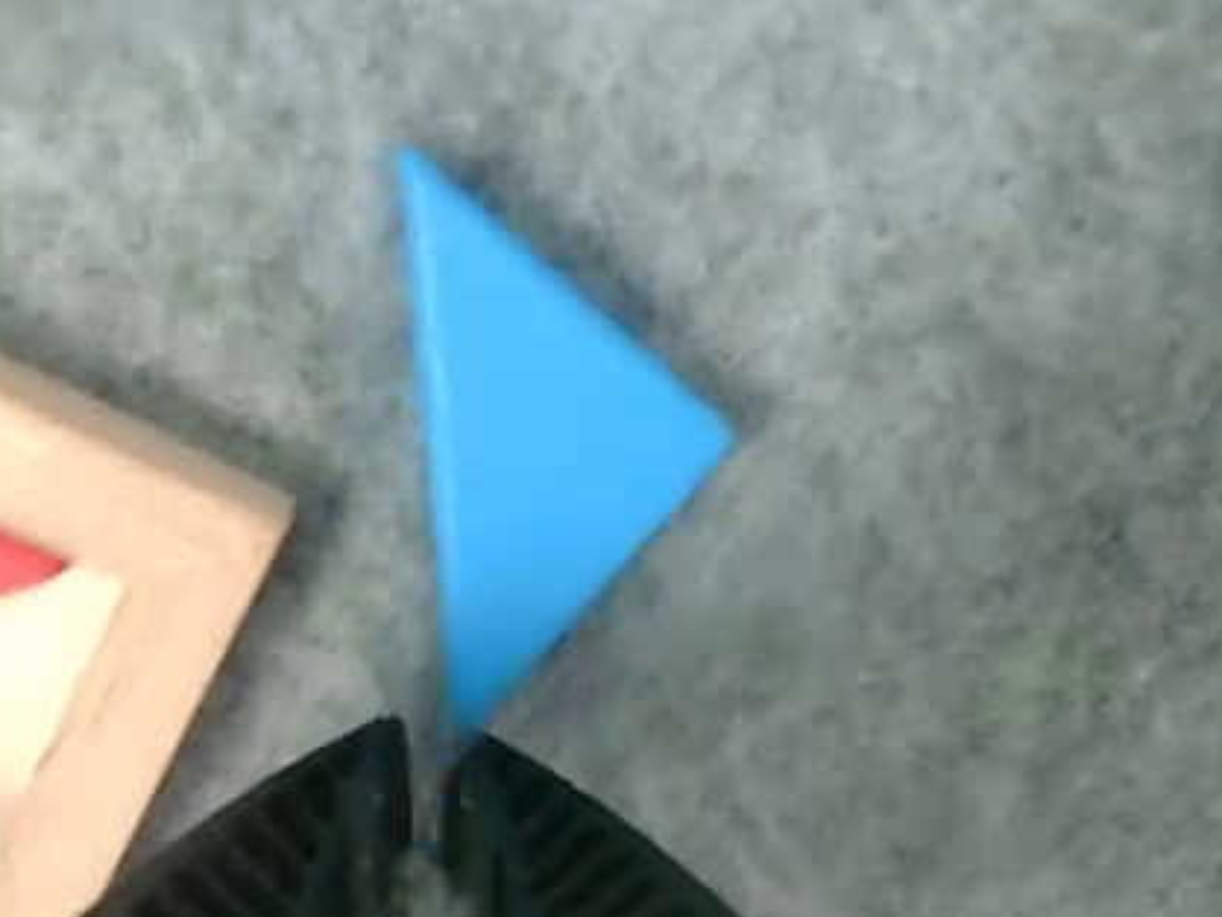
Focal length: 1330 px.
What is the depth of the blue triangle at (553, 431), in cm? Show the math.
True size ≈ 2.4 cm
Endpoints: (426, 443), (721, 417)
Size in the image = √((721 - 426)² + (443 - 417)²) = 296 px
Distance = focal length · true size / size in the image = 1330 · 2.4 / 296 = 10.8 cm
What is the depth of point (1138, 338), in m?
0.114
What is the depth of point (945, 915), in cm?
13.0
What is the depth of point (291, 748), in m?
0.122
